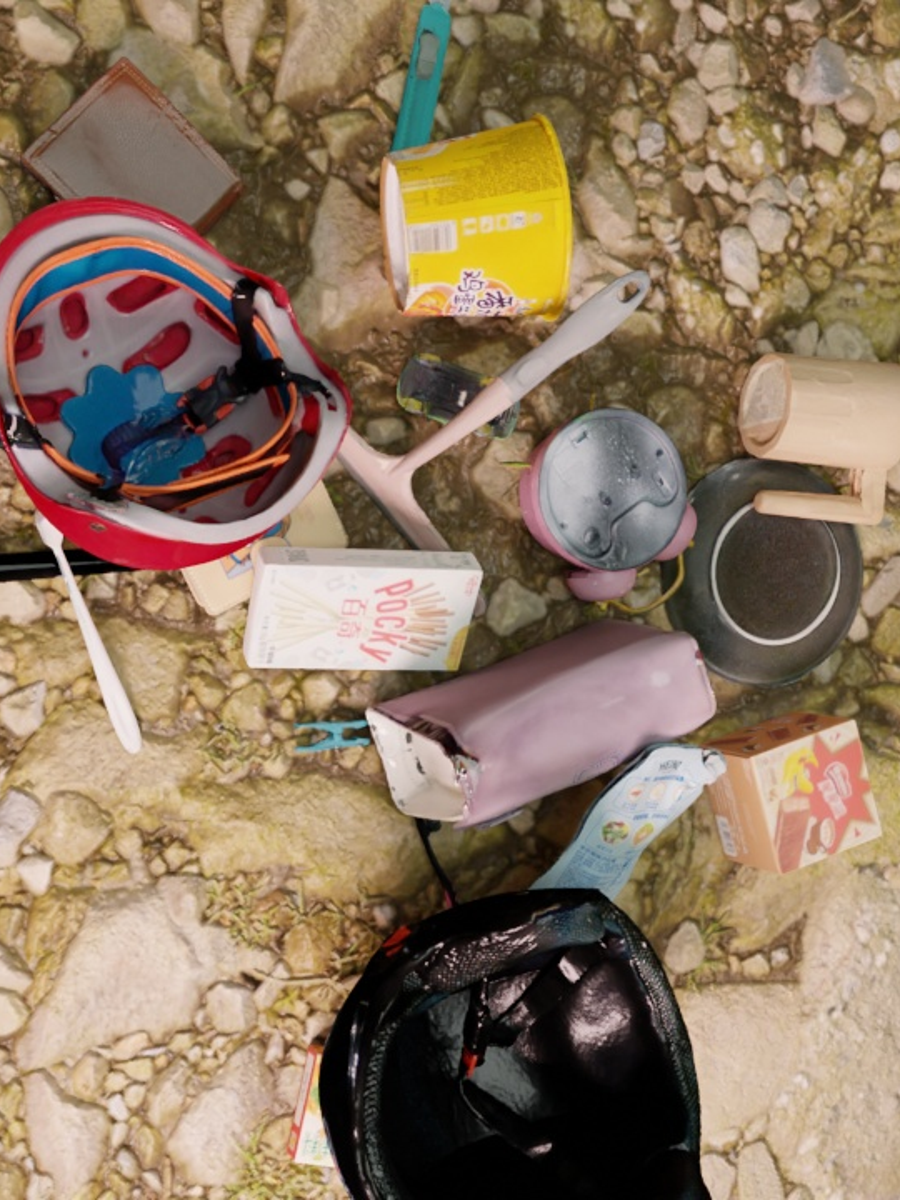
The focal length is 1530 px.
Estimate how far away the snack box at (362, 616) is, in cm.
105.9
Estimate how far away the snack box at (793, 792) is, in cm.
115.2
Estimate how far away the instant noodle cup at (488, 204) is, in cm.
104.4
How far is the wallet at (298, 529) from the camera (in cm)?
105.7
